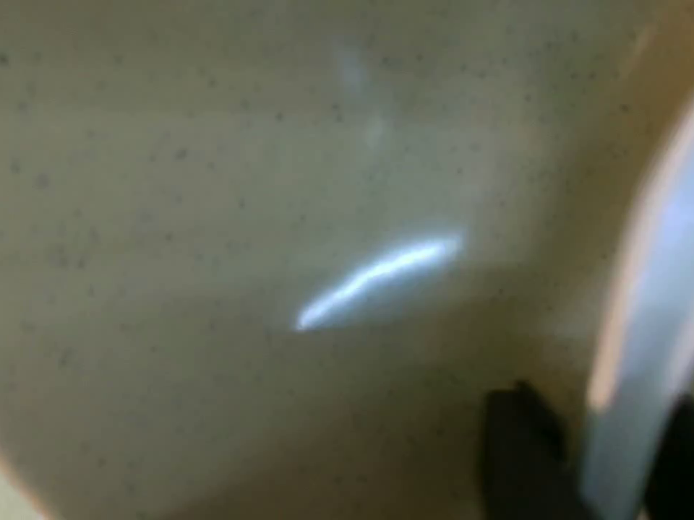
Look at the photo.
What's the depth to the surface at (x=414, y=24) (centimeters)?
About 11.9 cm.

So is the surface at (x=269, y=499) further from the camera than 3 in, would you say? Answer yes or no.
yes

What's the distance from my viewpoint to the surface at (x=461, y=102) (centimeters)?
The depth is 12.6 cm.

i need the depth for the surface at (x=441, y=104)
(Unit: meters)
I'd estimate 0.126 m.

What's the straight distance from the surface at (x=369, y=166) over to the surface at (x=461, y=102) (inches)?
approx 0.8 in

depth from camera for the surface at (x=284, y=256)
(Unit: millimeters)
125 mm, roughly.

